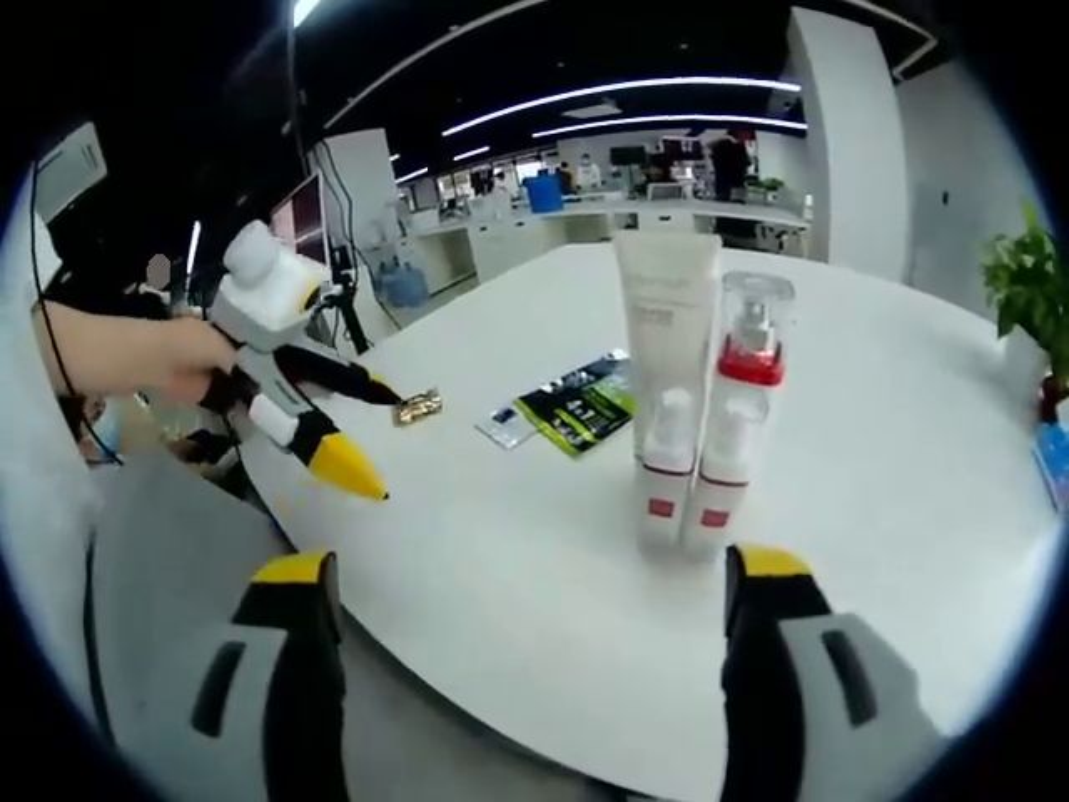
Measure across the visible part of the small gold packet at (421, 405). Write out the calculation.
Actual size ~ 6.3 cm
Opposite edges: (394, 418), (440, 397)
Size in the image = sqrt((440 - 394)**2 + (418 - 397)**2) = 51 px
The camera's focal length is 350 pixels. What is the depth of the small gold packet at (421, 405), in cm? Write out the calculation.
Depth = focal length * actual size / size in the image = 350 * 6.3 / 51 = 43.2 cm
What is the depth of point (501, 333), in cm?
56.2
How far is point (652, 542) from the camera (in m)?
0.21
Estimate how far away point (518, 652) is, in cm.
16.9
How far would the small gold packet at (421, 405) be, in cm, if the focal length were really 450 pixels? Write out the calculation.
Depth = focal length * actual size / size in the image = 450 * 6.3 / 51 = 55.6 cm
